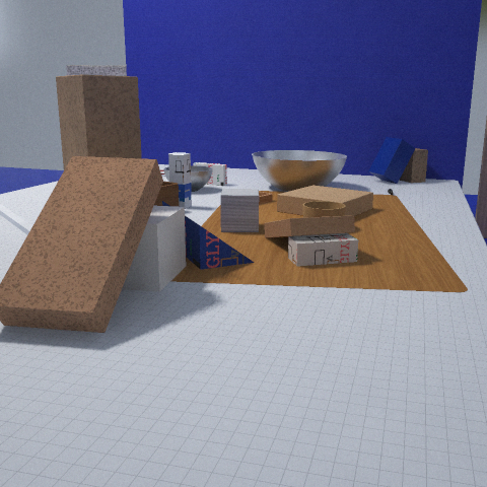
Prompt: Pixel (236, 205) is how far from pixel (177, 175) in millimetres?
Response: 188 millimeters

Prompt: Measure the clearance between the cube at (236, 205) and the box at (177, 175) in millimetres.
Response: 122 millimeters

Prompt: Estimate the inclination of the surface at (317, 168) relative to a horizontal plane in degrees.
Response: 68°

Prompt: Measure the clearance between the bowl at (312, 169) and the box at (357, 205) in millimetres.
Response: 53 millimeters

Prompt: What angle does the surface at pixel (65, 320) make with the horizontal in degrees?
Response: 56°

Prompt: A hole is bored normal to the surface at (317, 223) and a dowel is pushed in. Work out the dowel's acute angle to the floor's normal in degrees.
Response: 74°

